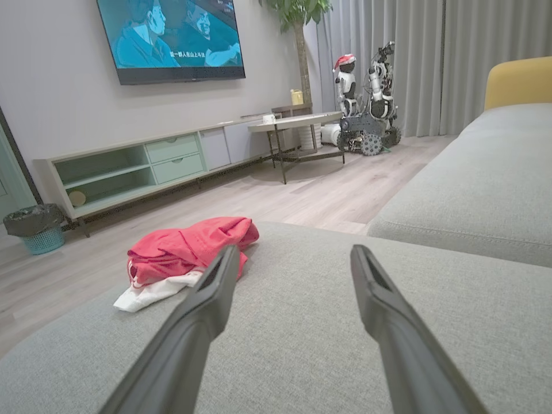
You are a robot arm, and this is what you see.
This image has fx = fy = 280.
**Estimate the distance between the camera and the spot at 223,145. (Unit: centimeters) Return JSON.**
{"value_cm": 249}

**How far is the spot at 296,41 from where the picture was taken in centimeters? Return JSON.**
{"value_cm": 334}

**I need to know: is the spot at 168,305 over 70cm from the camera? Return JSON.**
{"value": false}

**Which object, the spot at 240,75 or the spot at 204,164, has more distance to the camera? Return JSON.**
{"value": "spot at 240,75"}

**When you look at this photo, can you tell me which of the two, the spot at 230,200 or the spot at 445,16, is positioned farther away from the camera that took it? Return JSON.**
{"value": "spot at 445,16"}

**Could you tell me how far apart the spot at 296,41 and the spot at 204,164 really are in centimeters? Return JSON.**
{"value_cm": 198}

